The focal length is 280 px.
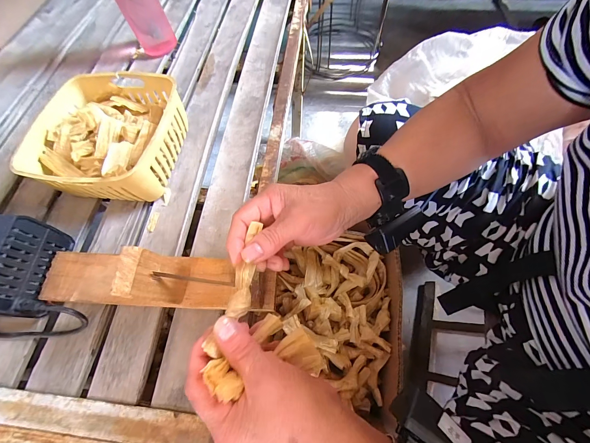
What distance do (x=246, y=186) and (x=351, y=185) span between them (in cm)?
18.2

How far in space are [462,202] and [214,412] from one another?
362 millimetres

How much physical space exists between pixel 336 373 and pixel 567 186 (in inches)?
14.03

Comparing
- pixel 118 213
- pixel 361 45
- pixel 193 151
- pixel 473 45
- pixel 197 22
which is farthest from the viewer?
pixel 361 45

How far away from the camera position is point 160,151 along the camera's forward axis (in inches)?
14.47

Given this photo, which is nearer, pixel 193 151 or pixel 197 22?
pixel 193 151

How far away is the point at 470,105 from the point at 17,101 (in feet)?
2.33

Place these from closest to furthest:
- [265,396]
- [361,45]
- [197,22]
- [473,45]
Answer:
1. [265,396]
2. [473,45]
3. [197,22]
4. [361,45]

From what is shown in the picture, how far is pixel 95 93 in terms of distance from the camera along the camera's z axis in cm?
42.2

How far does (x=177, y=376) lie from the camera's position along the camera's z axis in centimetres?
31.2

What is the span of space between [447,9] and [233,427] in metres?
1.76

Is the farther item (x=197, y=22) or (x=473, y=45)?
(x=197, y=22)

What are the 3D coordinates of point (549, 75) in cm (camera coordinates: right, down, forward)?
(20.9, -11.9, 22.7)

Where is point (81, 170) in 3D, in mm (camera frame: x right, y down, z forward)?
(-290, -69, 376)

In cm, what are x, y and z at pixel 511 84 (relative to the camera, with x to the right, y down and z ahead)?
(20.3, -12.9, 26.1)

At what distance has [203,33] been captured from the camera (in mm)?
572

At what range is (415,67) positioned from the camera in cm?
51.6

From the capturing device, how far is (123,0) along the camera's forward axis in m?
0.46

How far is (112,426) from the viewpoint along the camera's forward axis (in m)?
0.29

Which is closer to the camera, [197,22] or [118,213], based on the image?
[118,213]

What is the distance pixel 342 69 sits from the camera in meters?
1.11

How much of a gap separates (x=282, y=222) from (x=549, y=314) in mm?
284

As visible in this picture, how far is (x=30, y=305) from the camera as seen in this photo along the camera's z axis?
309mm
